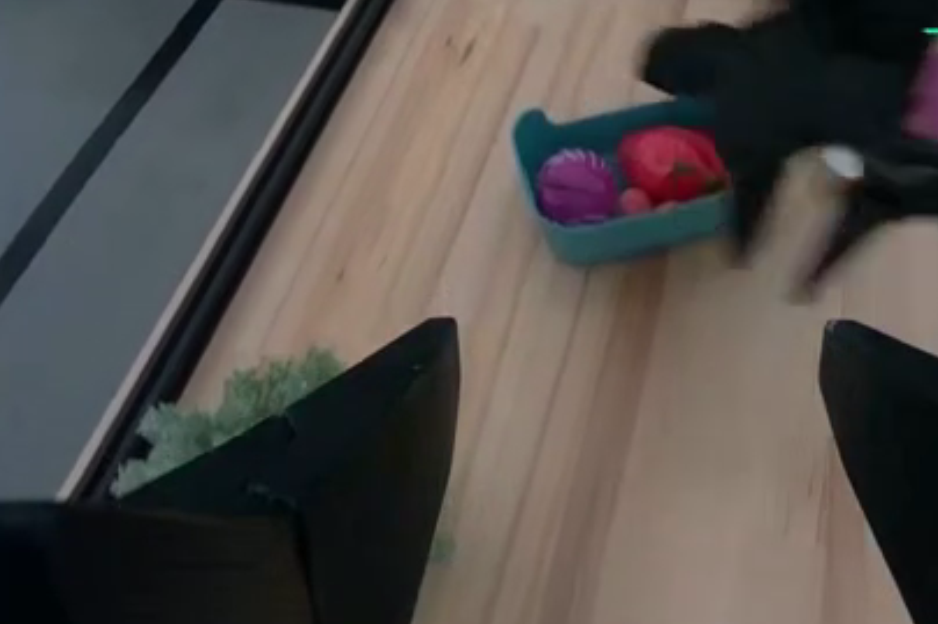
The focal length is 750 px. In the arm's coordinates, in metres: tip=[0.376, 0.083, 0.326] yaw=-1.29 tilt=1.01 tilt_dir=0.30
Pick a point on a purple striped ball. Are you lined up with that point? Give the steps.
Purple striped ball: at (574, 182)
Spot straight below the gripper: below the picture
Offset right in the picture ≈ -0.019 m
Offset up in the picture ≈ 0.262 m
Picture right, in the arm's axes = (cos(yaw), sin(yaw)) = (cos(-1.29), sin(-1.29)) = (0.277, -0.961)
Picture up, in the arm's axes = (-sin(yaw), cos(yaw)) = (0.961, 0.277)
Move = offset right × picture right + offset up × picture up = -0.019 × (0.277, -0.961) + 0.262 × (0.961, 0.277) = (0.247, 0.091) m
Goal = tip + move = (0.376, 0.083) + (0.247, 0.091) = (0.623, 0.174) m
Distance to move = √(0.247² + 0.091²) = 0.263 m
Lined up (within 0.02 m)? 0.263 ≥ 0.02, so no
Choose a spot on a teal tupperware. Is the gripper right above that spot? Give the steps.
Teal tupperware: at (625, 223)
Spot straight below the gripper: below the picture
Offset right in the picture ≈ 0.011 m
Offset up in the picture ≈ 0.224 m
Picture right, in the arm's axes = (cos(yaw), sin(yaw)) = (cos(-1.29), sin(-1.29)) = (0.277, -0.961)
Picture up, in the arm's axes = (-sin(yaw), cos(yaw)) = (0.961, 0.277)
Move = offset right × picture right + offset up × picture up = 0.011 × (0.277, -0.961) + 0.224 × (0.961, 0.277) = (0.218, 0.051) m
Goal = tip + move = (0.376, 0.083) + (0.218, 0.051) = (0.594, 0.134) m
Distance to move = √(0.218² + 0.051²) = 0.224 m
Lined up (within 0.02 m)? 0.224 ≥ 0.02, so no
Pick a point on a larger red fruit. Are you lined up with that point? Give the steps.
Larger red fruit: at (672, 163)
Spot straight below the gripper: below the picture
Offset right in the picture ≈ 0.043 m
Offset up in the picture ≈ 0.275 m
Picture right, in the arm's axes = (cos(yaw), sin(yaw)) = (cos(-1.29), sin(-1.29)) = (0.277, -0.961)
Picture up, in the arm's axes = (-sin(yaw), cos(yaw)) = (0.961, 0.277)
Move = offset right × picture right + offset up × picture up = 0.043 × (0.277, -0.961) + 0.275 × (0.961, 0.277) = (0.276, 0.035) m
Goal = tip + move = (0.376, 0.083) + (0.276, 0.035) = (0.652, 0.118) m
Distance to move = √(0.276² + 0.035²) = 0.278 m
Lined up (within 0.02 m)? 0.278 ≥ 0.02, so no
